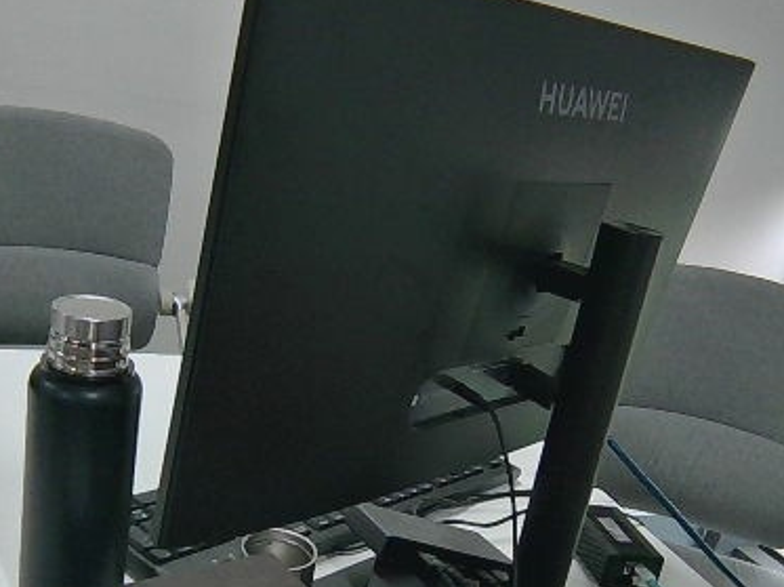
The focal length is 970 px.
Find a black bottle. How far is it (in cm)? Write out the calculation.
Location: (85, 381)
Edge pixels: (25, 448), (134, 454)
Size in pixels = √((134 - 25)² + (454 - 448)²) = 109 px
Actual size ≈ 6.7 cm
Depth = focal length × actual size / size in pixels = 970 × 6.7 / 109 = 59.6 cm
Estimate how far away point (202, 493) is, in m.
0.535
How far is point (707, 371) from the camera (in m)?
1.645
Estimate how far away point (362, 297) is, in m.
0.542
